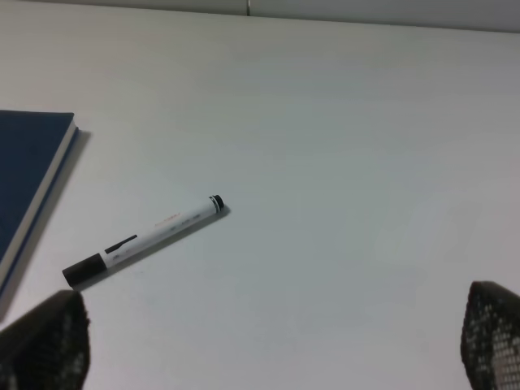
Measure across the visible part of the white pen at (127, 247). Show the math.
Real size: about 14.2 cm
Opposite edges: (66, 279), (221, 199)
Size in the image = sqrt((221 - 66)^2 + (279 - 199)^2) = 174 px
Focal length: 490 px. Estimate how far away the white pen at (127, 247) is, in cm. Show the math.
Distance = focal length * real size / size in the image = 490 * 14.2 / 174 = 40.0 cm
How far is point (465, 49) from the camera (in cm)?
61.2
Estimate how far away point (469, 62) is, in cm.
59.4
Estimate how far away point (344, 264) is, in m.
0.407
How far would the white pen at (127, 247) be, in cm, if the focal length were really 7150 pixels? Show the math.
Distance = focal length * real size / size in the image = 7150 * 14.2 / 174 = 583.5 cm
